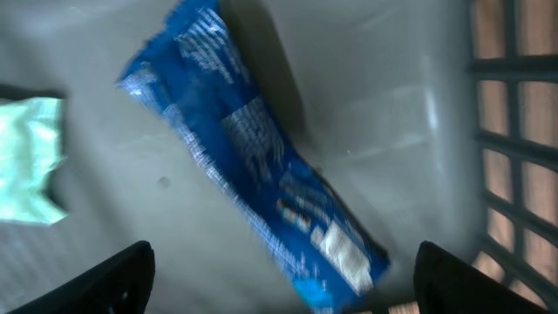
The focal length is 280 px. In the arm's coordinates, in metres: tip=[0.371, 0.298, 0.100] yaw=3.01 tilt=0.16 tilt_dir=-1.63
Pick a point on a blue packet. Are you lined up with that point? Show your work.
Blue packet: at (187, 77)
Spot straight below the gripper: (279, 198)
Gap right in the picture ≈ -0.041 m
Gap up in the picture ≈ 0.057 m
Picture right, in the arm's axes = (cos(yaw), sin(yaw)) = (cos(3.01), sin(3.01)) = (-0.991, 0.131)
Picture up, in the arm's axes = (-sin(yaw), cos(yaw)) = (-0.131, -0.991)
Move = gap right * picture right + gap up * picture up = -0.041 * (-0.991, 0.131) + 0.057 * (-0.131, -0.991) = (0.033, -0.062) m
Target = tip + move = (0.371, 0.298) + (0.033, -0.062) = (0.404, 0.236) m
Length of the move = sqrt(0.033^2 + (-0.062)^2) = 0.070 m
Lined up (within 0.02 m)? 0.070 >= 0.02, so no
